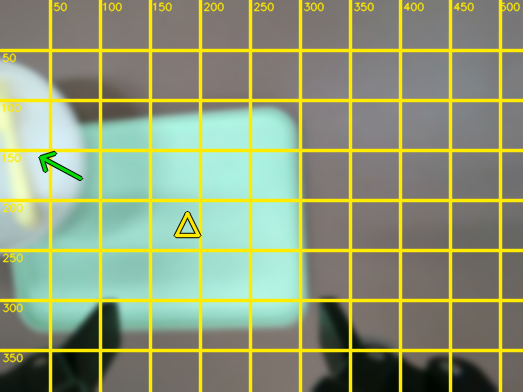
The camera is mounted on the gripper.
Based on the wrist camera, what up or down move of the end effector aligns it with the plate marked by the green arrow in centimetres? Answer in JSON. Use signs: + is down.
{"down_cm": -5.9}
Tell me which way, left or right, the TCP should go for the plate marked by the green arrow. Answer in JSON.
{"value": "left"}
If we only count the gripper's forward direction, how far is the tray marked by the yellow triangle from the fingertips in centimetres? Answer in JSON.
{"value_cm": 25.9}
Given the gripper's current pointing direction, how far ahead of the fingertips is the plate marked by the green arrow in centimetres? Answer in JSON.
{"value_cm": 24.3}
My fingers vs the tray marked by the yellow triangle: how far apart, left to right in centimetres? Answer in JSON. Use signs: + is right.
{"right_cm": -5.5}
